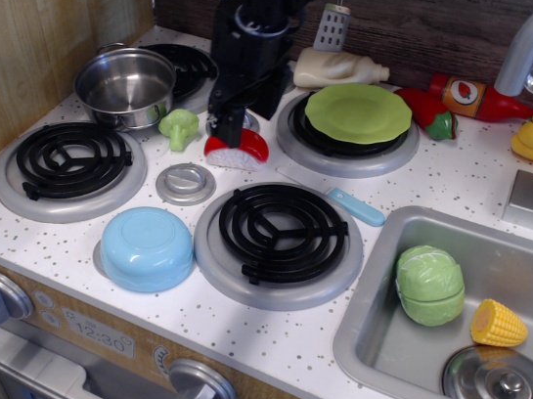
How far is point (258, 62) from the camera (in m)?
0.451
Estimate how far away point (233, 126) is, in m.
0.476
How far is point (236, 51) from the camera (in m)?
0.456
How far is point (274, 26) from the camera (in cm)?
42.7
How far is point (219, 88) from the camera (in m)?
0.456
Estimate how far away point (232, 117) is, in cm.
46.9
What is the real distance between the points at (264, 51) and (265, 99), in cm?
8.2
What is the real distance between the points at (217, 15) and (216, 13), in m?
0.002
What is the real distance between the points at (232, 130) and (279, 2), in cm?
10.9
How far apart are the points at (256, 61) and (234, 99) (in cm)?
3.5
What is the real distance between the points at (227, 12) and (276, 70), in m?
0.079
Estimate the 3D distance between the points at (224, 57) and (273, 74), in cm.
5.4
